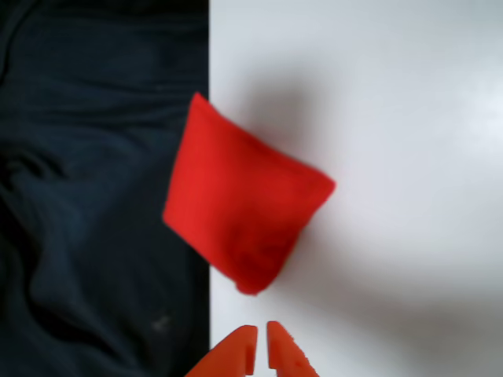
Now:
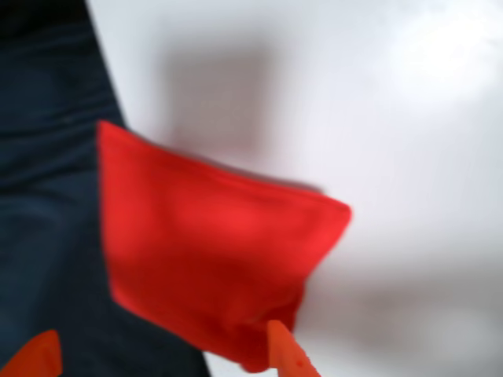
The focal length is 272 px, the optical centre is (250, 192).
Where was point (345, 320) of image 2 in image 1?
[324, 296]
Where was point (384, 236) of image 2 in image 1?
[371, 232]
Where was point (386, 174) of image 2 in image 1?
[383, 184]
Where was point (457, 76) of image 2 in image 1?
[451, 123]
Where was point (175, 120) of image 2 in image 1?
[242, 106]
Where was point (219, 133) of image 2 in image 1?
[270, 122]
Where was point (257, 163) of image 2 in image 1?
[291, 152]
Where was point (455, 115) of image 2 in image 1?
[444, 152]
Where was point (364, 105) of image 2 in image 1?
[379, 128]
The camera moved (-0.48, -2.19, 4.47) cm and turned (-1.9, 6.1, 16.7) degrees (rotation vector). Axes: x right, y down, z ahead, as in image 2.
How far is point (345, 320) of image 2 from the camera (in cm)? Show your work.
In image 1: (324, 296)
Lens distortion: small
Without the rotation = (324, 296) rotated by (1.9, -6.1, -16.7) degrees = (318, 263)
Parallax in y = 263 − 320 = -57 px
Pixels from centre = 263 − 192 = 71 px
Depth = (focal length × move down − pixels from centre × move ahead) / parallax = (272 × (-2.19) − 71 × 4.47) / (-57) = (-595.68 − 317.37) / (-57) = -913.05 / (-57) = 16.0 cm
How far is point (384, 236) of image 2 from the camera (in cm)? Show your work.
In image 1: (371, 232)
Lens distortion: small
Without the rotation = (371, 232) rotated by (1.9, -6.1, -16.7) degrees = (343, 191)
Parallax in y = 191 − 236 = -45 px
Pixels from centre = 191 − 192 = -1 px
Depth = (focal length × move down − pixels from centre × move ahead) / parallax = (272 × (-2.19) − (-1) × 4.47) / (-45) = (-595.68 − (-4.47)) / (-45) = -591.21 / (-45) = 13.1 cm
